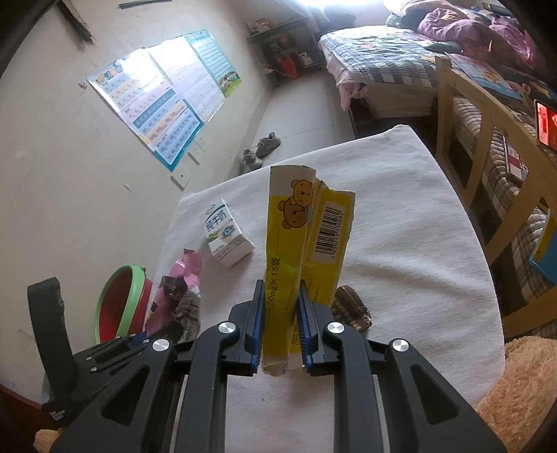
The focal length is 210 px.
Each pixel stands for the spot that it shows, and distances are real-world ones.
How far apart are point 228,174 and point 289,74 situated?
174.8cm

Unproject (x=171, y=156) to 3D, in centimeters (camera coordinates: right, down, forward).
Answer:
(-47.4, -34.7, 81.5)

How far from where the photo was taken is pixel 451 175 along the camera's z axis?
46.9cm

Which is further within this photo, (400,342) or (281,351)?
(281,351)

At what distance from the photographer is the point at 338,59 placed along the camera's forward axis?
603 mm

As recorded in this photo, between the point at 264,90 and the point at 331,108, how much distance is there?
0.92 meters

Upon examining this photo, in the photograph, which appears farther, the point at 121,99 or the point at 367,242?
the point at 121,99

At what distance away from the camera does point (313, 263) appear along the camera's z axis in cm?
11.5

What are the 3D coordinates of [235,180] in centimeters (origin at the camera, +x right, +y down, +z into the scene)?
(-9.0, -11.3, 42.8)

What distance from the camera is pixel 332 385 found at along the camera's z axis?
0.17 metres

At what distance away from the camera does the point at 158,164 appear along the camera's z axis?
2.449 feet

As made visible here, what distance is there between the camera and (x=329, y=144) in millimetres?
1088

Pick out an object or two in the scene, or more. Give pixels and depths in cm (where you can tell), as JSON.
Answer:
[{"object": "carton", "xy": [226, 237], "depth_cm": 29.2}, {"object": "bin", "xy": [122, 307]}, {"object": "pink wrapper", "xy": [181, 296], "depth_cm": 19.7}]

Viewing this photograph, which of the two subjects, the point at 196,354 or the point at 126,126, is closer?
the point at 196,354

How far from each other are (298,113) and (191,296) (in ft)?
5.28

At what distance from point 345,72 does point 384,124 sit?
0.20 m

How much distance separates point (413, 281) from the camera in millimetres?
195

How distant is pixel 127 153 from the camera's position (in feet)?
1.98
